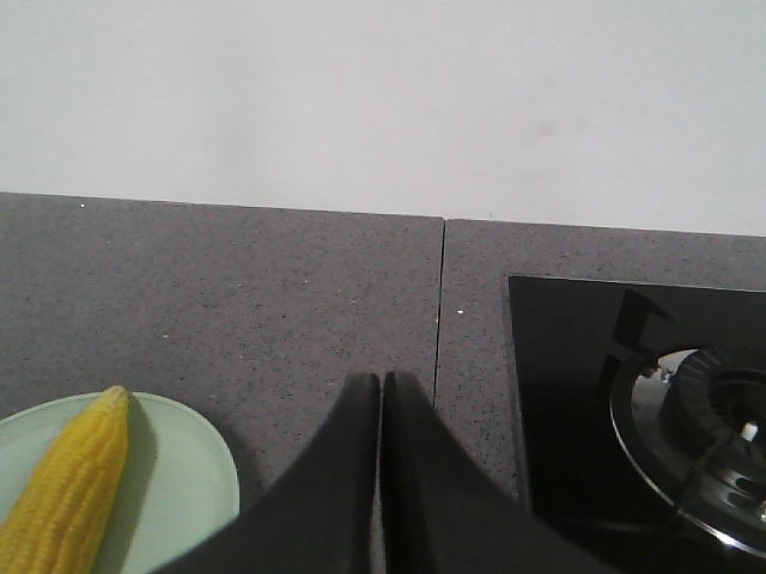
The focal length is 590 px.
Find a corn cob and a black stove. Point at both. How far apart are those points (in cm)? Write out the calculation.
Corn cob: pixel (52, 532), depth ≈ 29.2 cm
Black stove: pixel (642, 377), depth ≈ 43.2 cm
Gap across the image ≈ 35.2 cm
Depth gap = 43.2 − 29.2 = 14.0 cm
Distance = √(gap across the image² + depth gap²) = √(35.2² + 14.0²) = 37.9 cm
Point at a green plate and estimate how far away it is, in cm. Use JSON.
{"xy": [180, 487], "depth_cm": 36.1}
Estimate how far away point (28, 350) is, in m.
0.472
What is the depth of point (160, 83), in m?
0.589
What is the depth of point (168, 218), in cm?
63.6
